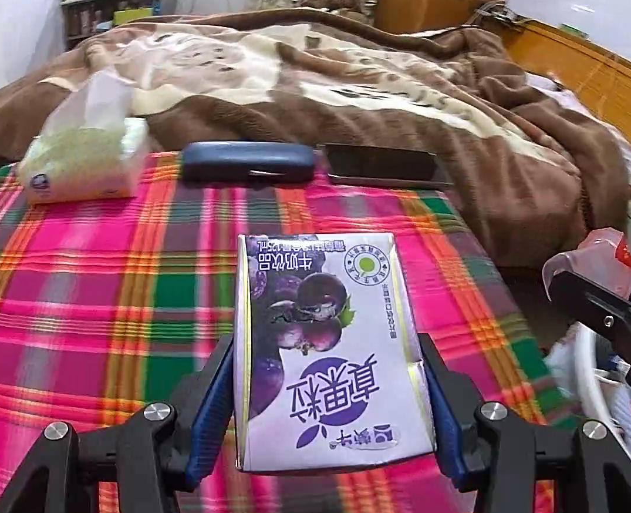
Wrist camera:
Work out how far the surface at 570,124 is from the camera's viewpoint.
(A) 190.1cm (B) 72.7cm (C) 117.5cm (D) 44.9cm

(B) 72.7cm

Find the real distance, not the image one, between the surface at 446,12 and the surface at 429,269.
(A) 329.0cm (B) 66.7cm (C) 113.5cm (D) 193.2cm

(D) 193.2cm

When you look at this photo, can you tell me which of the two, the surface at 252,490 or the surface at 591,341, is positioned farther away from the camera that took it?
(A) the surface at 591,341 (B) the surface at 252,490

(A) the surface at 591,341

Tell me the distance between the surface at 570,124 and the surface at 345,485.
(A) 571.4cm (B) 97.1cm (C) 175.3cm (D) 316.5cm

(B) 97.1cm

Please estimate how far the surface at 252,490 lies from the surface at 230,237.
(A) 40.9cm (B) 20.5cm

(B) 20.5cm

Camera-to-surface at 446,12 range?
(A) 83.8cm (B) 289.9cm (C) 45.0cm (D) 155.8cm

(D) 155.8cm

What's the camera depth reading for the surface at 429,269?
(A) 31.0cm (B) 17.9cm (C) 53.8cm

(A) 31.0cm

